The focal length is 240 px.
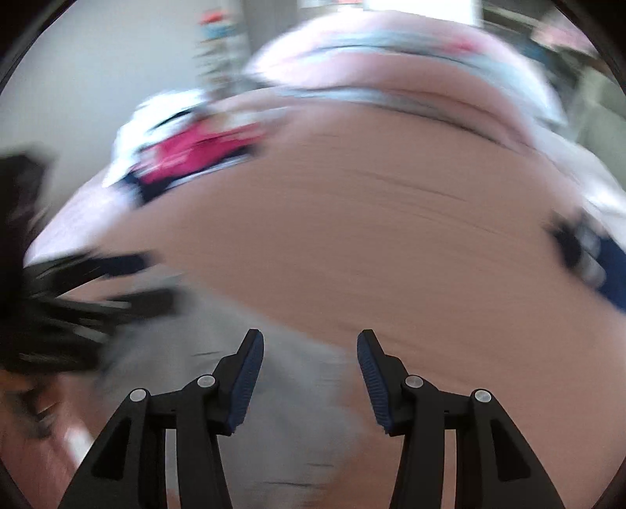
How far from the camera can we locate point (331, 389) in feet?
0.48

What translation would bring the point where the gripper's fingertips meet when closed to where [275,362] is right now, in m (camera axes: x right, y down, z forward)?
(-0.027, 0.028, 0.032)

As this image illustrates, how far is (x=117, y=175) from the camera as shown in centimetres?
34.7

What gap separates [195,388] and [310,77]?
78.3cm

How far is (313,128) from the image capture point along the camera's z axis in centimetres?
48.0

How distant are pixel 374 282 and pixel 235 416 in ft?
0.52

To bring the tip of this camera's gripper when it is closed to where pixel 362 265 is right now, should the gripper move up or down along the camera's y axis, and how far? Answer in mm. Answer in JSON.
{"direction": "up", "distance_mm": 42}

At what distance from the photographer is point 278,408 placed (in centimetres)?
14.0

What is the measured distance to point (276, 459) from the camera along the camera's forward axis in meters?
0.12

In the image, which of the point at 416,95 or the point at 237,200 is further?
the point at 416,95

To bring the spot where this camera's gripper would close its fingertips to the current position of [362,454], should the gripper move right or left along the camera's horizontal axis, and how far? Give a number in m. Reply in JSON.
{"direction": "right", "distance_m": 0.029}

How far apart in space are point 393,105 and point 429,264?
57.3 centimetres

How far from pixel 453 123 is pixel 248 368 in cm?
68.3

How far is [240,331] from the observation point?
17.8 centimetres

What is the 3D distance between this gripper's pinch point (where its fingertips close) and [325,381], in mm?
43

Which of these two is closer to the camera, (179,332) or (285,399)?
(285,399)

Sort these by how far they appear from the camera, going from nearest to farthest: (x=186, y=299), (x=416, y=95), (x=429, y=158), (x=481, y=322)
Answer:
(x=481, y=322) → (x=186, y=299) → (x=429, y=158) → (x=416, y=95)

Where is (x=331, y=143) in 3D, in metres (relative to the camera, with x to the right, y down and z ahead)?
(0.035, -0.238, 0.405)

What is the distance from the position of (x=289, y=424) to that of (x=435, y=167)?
0.39 meters

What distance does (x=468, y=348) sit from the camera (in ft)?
0.49

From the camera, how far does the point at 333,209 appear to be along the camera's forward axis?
26.9 cm

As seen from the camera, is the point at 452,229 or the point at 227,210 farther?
the point at 227,210

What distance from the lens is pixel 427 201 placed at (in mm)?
267

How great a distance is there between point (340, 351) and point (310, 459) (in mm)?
78

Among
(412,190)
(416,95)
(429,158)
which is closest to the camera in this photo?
(412,190)

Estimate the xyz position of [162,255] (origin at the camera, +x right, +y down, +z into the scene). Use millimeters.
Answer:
(-181, -20, 251)

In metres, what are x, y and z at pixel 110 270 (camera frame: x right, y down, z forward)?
(-0.186, -0.001, 0.165)
